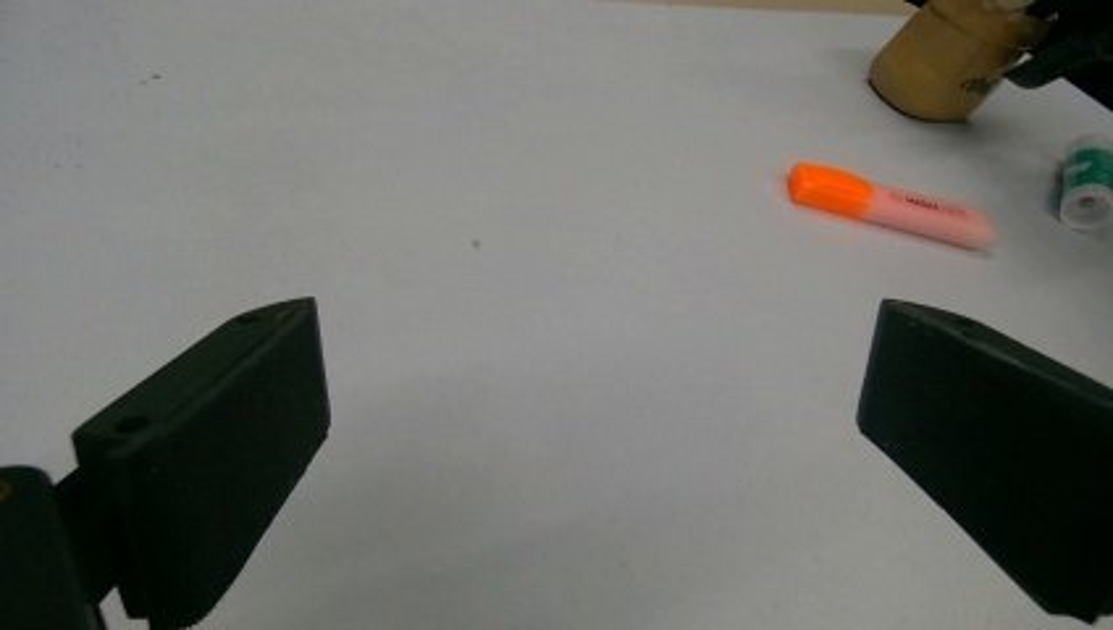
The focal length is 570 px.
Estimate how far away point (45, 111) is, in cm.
23.0
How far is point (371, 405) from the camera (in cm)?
18.5
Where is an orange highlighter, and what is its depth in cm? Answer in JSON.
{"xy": [888, 208], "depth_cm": 30.8}
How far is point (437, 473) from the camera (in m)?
0.176
